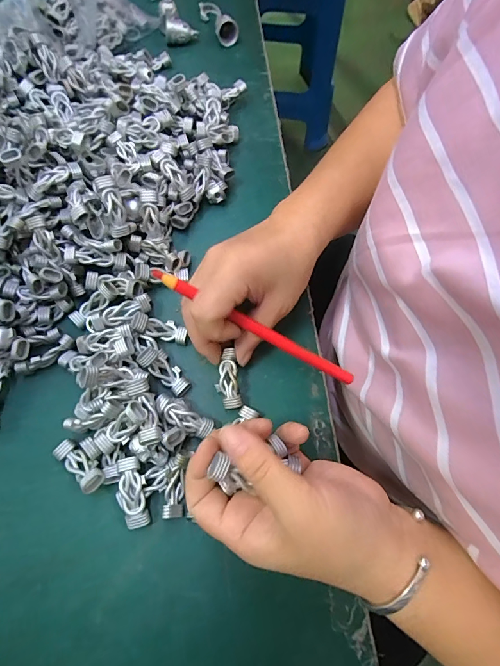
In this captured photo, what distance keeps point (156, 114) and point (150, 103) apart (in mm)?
12

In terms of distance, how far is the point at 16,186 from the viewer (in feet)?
0.977

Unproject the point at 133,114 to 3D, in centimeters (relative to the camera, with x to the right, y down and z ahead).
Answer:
(-10.7, -19.9, 33.0)

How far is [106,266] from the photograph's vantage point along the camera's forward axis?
29.8 cm

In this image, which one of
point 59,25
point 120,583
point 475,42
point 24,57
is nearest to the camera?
point 475,42

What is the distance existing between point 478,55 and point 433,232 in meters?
0.085

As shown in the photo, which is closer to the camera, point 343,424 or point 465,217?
point 465,217

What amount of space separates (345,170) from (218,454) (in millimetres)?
232

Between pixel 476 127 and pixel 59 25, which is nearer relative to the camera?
pixel 476 127

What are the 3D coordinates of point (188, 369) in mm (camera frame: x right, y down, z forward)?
(-50, 29, 293)

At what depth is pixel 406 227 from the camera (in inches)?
8.90

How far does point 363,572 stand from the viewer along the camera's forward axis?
0.173 m

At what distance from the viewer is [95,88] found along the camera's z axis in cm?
33.1

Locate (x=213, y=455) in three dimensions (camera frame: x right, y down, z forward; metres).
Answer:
(-0.021, 0.070, 0.207)

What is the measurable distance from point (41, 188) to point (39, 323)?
0.108 meters

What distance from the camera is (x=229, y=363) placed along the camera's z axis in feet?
0.919

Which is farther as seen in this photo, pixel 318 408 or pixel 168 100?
pixel 168 100

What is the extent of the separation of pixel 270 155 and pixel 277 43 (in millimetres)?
1176

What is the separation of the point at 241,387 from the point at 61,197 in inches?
8.58

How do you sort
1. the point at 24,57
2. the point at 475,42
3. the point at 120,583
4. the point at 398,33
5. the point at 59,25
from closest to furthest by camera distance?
the point at 475,42, the point at 120,583, the point at 24,57, the point at 59,25, the point at 398,33

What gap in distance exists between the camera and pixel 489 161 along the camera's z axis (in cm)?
18.3

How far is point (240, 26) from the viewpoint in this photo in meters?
0.428

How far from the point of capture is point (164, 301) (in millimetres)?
311
